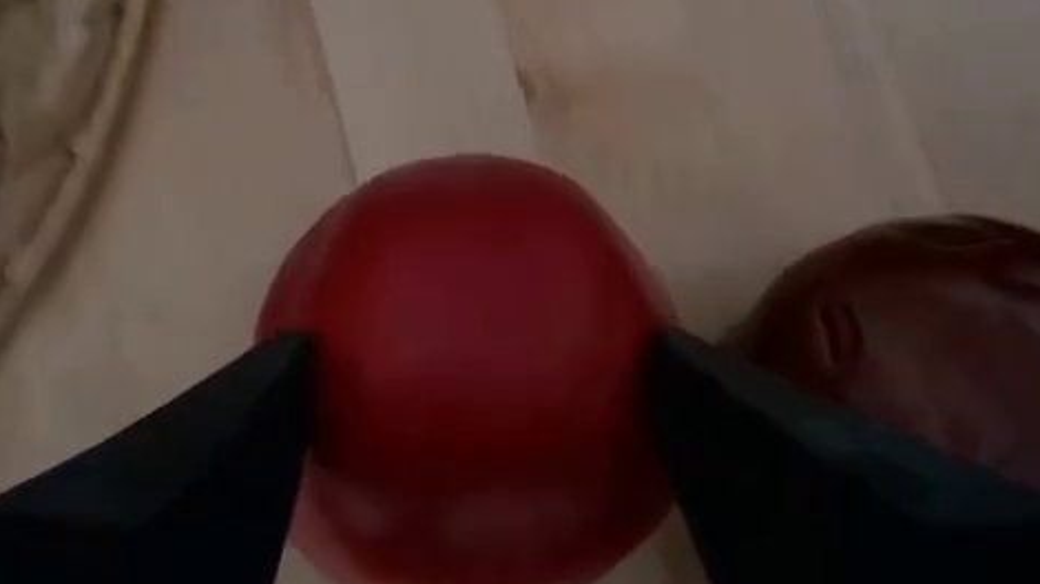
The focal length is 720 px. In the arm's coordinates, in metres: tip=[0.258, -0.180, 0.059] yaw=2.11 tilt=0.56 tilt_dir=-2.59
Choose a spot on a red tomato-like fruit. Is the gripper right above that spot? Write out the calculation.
Red tomato-like fruit: pixel (468, 284)
Going straight down, the gripper lands at: (492, 370)
Gap right in the image ≈ -0.004 m
Gap up in the image ≈ 0.011 m
Image right, in the arm's axes = (cos(yaw), sin(yaw)) = (cos(2.11), sin(2.11)) = (-0.513, 0.858)
Image up, in the arm's axes = (-sin(yaw), cos(yaw)) = (-0.858, -0.513)
Move = gap right × image right + gap up × image up = -0.004 × (-0.513, 0.858) + 0.011 × (-0.858, -0.513) = (-0.007, -0.009) m
New position = tip + move = (0.258, -0.180) + (-0.007, -0.009) = (0.251, -0.189) m
Length of the move = √((-0.007)² + (-0.009)²) = 0.011 m
Lined up (within 0.02 m)? 0.011 < 0.02, so yes
